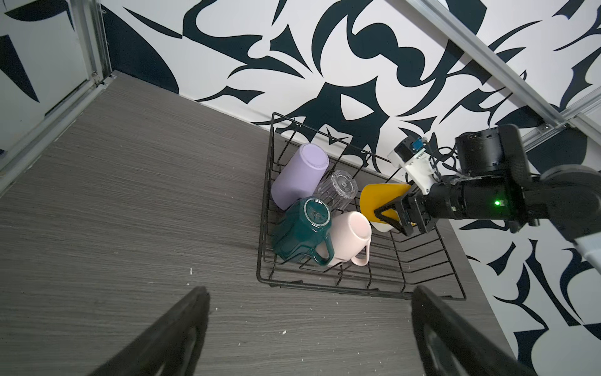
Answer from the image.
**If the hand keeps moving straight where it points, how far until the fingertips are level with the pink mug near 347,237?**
About 222 mm

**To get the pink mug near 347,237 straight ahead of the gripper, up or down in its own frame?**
Down

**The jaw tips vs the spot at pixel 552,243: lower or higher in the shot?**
Lower

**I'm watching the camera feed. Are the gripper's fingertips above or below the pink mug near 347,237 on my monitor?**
Below

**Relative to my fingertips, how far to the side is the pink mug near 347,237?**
73 mm to the right

